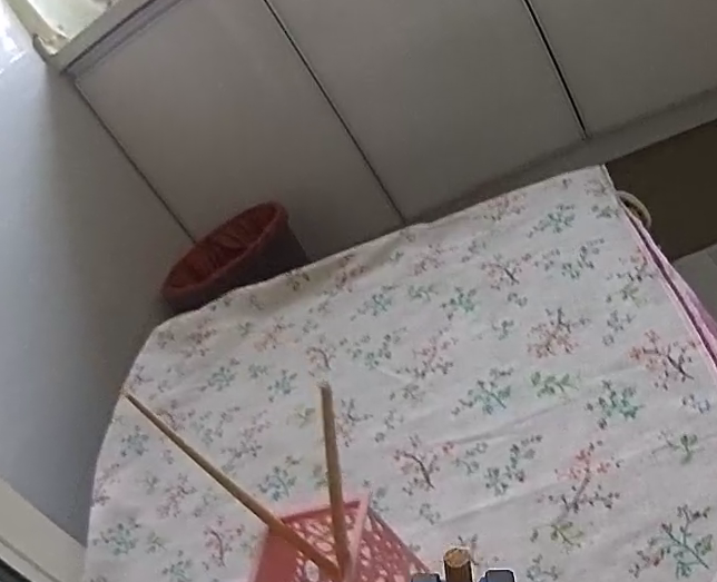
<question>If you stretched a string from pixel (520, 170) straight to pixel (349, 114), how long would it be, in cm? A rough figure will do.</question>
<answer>35cm</answer>
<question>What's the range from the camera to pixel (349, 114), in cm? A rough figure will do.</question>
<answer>123cm</answer>
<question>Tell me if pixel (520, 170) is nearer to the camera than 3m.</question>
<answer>yes</answer>
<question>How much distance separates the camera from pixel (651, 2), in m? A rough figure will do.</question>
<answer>1.08m</answer>
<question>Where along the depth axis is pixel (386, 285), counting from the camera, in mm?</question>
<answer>714mm</answer>
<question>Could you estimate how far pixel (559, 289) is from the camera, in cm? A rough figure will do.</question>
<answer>56cm</answer>
